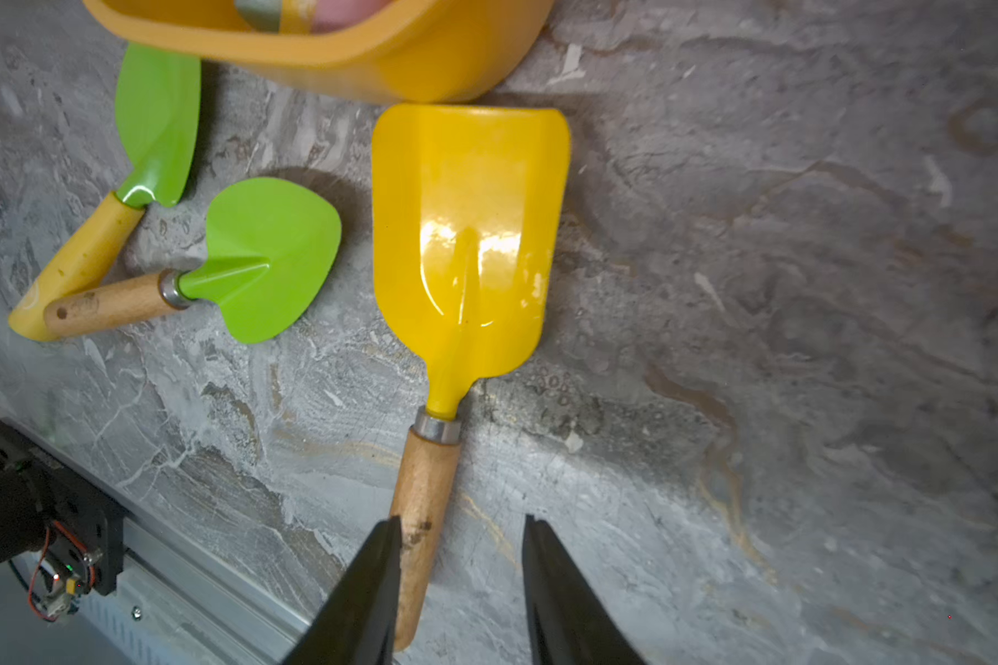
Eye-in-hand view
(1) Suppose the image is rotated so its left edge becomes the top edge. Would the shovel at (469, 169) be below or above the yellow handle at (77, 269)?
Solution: below
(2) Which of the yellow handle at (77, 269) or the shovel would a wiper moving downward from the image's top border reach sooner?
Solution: the shovel
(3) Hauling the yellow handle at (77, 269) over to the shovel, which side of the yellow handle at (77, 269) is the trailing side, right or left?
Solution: left
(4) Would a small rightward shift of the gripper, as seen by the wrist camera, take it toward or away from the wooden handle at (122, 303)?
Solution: away from
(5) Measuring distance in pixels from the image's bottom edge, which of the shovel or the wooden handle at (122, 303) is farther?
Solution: the shovel
